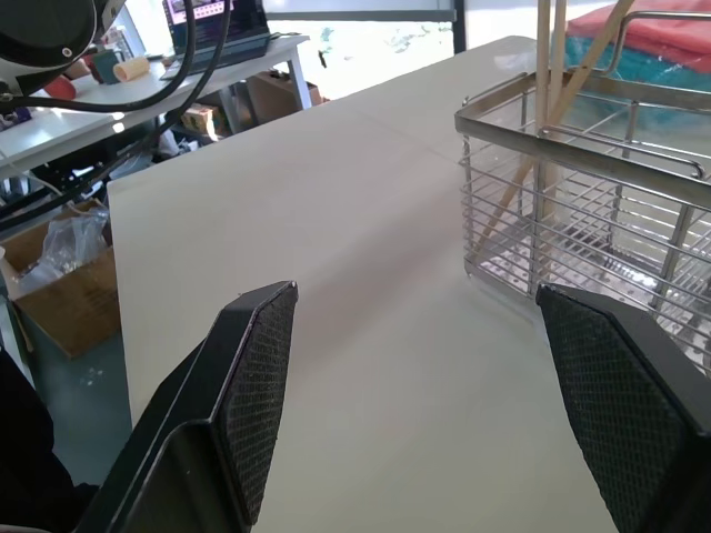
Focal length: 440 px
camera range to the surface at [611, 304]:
8 cm
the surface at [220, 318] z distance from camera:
8 cm
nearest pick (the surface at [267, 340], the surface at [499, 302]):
The surface at [267, 340]
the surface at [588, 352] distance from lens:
8 cm
